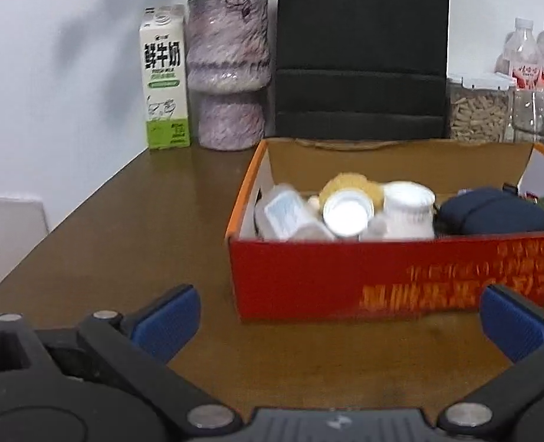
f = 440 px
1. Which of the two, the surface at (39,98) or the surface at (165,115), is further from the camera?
surface at (39,98)
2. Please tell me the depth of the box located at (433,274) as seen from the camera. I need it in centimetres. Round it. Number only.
29
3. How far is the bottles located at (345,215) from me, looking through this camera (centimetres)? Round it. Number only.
36
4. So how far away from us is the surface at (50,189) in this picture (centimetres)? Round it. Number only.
92
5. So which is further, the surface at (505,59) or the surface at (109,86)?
surface at (109,86)
